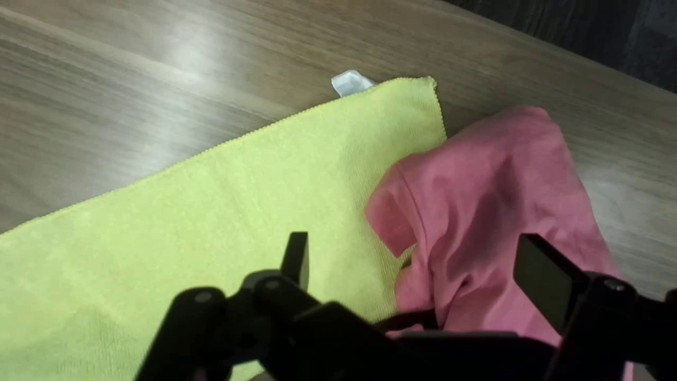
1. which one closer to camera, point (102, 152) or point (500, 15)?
It looks like point (102, 152) is nearer.
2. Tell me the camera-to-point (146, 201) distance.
It's about 26.4 cm away.
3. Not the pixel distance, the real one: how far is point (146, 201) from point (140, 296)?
Straight line: 6.5 cm.
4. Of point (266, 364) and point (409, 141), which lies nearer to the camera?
Point (266, 364).
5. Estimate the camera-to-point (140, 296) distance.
26.5 cm or so.
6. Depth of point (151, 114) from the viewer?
Somewhere near 26.4 cm.
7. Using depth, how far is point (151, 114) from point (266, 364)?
21.2 cm
